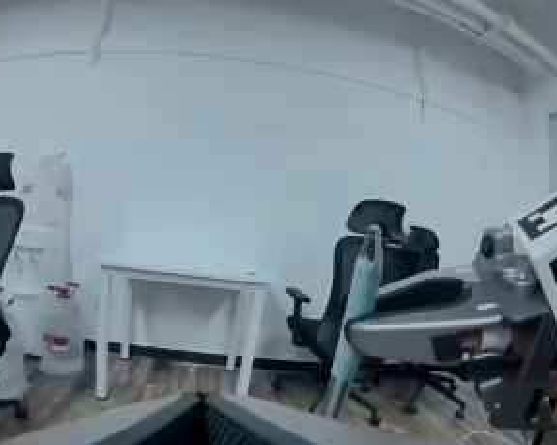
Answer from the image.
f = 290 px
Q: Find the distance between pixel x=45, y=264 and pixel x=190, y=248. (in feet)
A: Approx. 3.0 ft.
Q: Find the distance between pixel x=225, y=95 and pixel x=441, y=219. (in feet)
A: Approx. 6.0 ft.
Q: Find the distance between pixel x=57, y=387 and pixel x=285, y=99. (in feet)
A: Approx. 7.4 ft.
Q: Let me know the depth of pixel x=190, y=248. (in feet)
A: Approx. 5.9 ft.
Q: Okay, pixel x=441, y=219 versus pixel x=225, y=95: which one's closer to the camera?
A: Pixel x=225, y=95.
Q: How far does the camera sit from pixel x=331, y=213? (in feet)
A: Approx. 6.7 ft.
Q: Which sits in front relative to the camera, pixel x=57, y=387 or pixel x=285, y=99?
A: Pixel x=57, y=387.
